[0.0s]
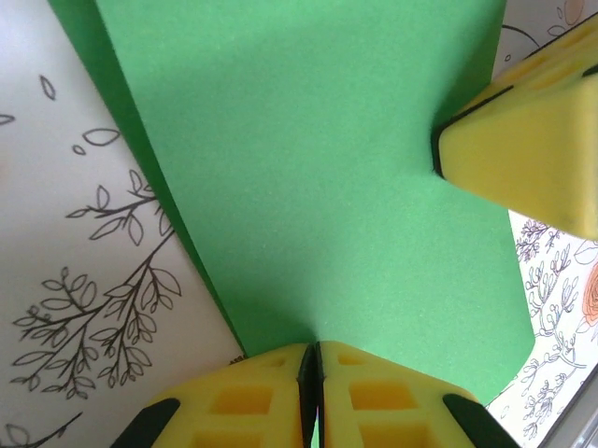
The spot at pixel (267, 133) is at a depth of 7.4 cm.
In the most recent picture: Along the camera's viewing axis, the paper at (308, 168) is 8.1 cm out.
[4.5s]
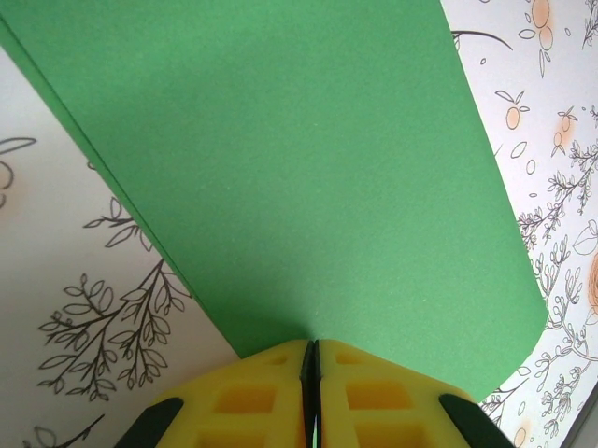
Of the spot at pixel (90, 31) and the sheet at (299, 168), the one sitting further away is the sheet at (299, 168).
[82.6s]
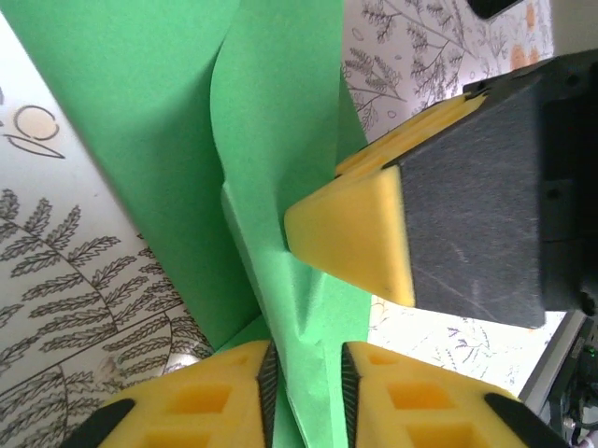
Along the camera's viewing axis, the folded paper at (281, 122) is 10.4 cm out.
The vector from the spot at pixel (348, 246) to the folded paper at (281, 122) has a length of 4.1 cm.
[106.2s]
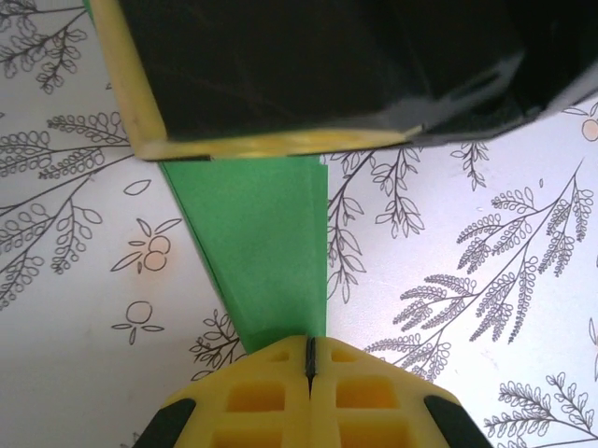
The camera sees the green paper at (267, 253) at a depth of 9.1 cm.
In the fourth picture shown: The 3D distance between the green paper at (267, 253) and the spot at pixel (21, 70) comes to 7.4 cm.
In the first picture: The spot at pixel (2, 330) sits 5.8 cm from the camera.
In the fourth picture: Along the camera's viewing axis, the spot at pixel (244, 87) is 4.6 cm out.
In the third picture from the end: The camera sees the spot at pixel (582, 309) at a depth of 17.9 cm.
